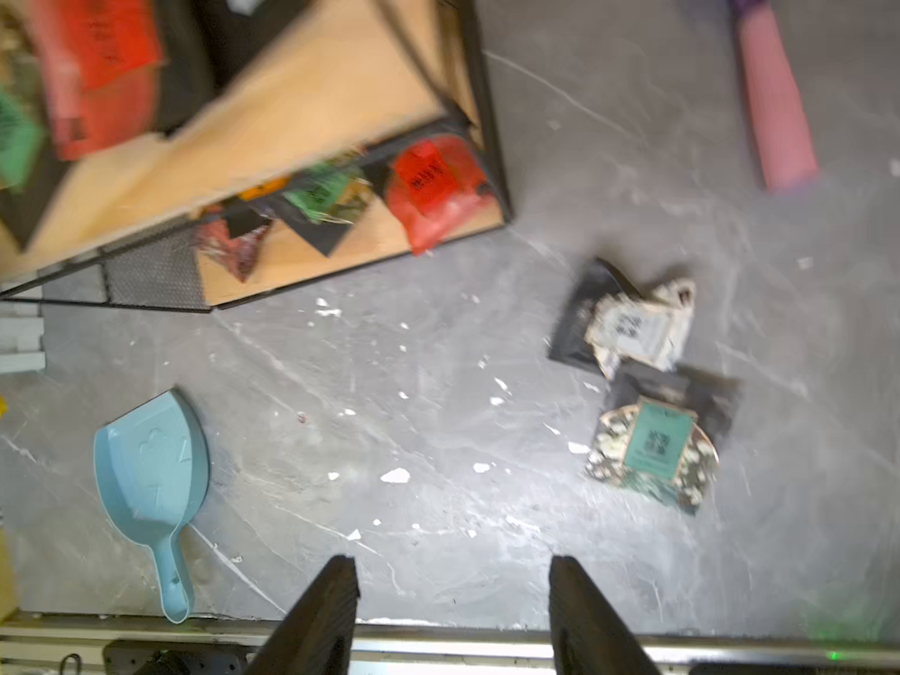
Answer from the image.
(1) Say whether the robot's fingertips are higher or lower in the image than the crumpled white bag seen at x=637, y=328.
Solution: Lower.
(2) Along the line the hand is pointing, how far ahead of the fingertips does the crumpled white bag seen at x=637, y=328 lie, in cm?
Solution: Approx. 19.1 centimeters.
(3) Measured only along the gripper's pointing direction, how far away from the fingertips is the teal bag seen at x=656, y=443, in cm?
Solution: Approx. 16.3 centimeters.
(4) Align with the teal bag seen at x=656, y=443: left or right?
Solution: Right.
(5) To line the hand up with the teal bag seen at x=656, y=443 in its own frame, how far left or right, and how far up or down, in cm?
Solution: 14.9 centimeters right, 9.2 centimeters down.
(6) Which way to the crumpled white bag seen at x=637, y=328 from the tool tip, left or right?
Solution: Right.
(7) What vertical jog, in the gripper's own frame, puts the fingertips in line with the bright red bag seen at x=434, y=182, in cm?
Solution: 6.3 centimeters up.
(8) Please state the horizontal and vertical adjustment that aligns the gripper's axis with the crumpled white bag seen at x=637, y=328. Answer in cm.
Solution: 13.2 centimeters right, 2.1 centimeters down.
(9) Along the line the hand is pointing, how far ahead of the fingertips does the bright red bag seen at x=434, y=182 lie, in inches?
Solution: Approx. 9.9 inches.
